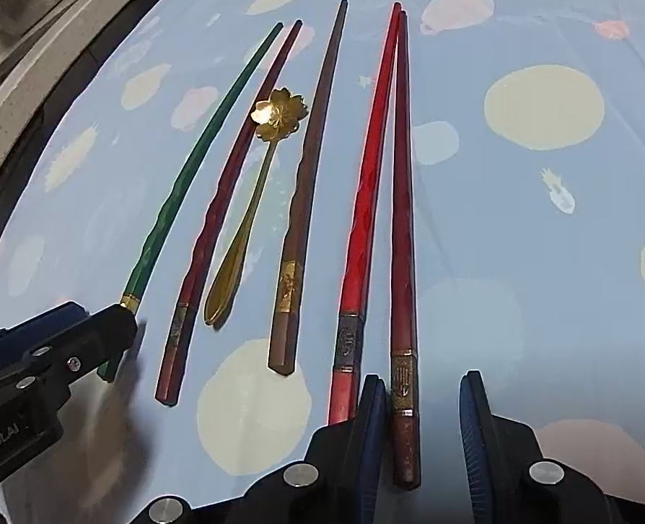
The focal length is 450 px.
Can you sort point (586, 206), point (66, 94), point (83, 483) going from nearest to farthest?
point (586, 206), point (83, 483), point (66, 94)

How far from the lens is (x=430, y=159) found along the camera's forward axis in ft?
0.545

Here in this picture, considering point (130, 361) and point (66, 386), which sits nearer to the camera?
point (66, 386)

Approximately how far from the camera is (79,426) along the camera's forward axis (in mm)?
174

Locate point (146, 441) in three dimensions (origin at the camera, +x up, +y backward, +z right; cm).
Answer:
(-6.7, -15.5, -7.1)

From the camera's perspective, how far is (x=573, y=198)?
134mm

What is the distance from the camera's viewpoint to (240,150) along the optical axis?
0.701 feet

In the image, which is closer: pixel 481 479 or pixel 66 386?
pixel 481 479

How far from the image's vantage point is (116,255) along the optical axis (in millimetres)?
217

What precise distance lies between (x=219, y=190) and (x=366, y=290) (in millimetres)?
95

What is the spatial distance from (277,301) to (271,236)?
0.032 meters

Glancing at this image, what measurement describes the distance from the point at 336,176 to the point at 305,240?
0.031m

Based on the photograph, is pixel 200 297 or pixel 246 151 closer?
pixel 200 297

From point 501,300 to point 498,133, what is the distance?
0.237 feet

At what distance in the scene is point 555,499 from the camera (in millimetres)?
62

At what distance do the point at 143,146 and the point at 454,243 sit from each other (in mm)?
208

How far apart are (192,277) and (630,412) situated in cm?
16.6

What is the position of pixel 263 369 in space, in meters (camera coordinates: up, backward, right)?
(-0.036, -0.150, -0.021)

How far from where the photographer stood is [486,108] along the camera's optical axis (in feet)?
0.555

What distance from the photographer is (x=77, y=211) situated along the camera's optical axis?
0.861 feet

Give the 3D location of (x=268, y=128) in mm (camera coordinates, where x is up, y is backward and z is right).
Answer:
(62, -205, -27)

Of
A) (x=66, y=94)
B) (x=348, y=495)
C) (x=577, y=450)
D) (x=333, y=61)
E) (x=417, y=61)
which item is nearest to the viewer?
(x=348, y=495)

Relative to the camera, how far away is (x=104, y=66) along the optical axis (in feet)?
1.288
